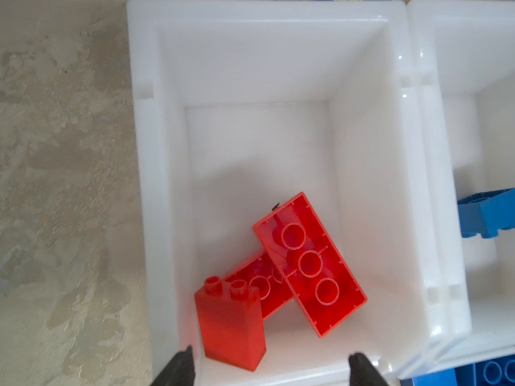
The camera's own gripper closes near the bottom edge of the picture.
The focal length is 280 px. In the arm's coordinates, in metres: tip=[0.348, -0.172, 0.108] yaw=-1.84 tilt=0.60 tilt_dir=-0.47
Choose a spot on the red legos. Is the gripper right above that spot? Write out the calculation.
Red legos: at (308, 264)
Going straight down, the gripper lands at: (257, 327)
Offset right in the picture: about 0.027 m
Offset up in the picture: about 0.030 m
Picture right, in the arm's axes = (cos(yaw), sin(yaw)) = (cos(-1.84), sin(-1.84)) = (-0.266, -0.964)
Picture up, in the arm's axes = (-sin(yaw), cos(yaw)) = (0.964, -0.266)
Move = offset right * picture right + offset up * picture up = 0.027 * (-0.266, -0.964) + 0.030 * (0.964, -0.266) = (0.022, -0.034) m
New position = tip + move = (0.348, -0.172) + (0.022, -0.034) = (0.370, -0.206) m
Length of the move = sqrt(0.022^2 + (-0.034)^2) = 0.040 m
Lined up (within 0.02 m)? 0.040 >= 0.02, so no
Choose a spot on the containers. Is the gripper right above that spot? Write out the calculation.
Containers: at (410, 97)
Going straight down, the gripper lands at: (257, 327)
Offset right in the picture: about 0.064 m
Offset up in the picture: about 0.101 m
Picture right, in the arm's axes = (cos(yaw), sin(yaw)) = (cos(-1.84), sin(-1.84)) = (-0.266, -0.964)
Picture up, in the arm's axes = (-sin(yaw), cos(yaw)) = (0.964, -0.266)
Move = offset right * picture right + offset up * picture up = 0.064 * (-0.266, -0.964) + 0.101 * (0.964, -0.266) = (0.080, -0.089) m
New position = tip + move = (0.348, -0.172) + (0.080, -0.089) = (0.428, -0.261) m
Length of the move = sqrt(0.080^2 + (-0.089)^2) = 0.120 m
Lined up (within 0.02 m)? 0.120 >= 0.02, so no
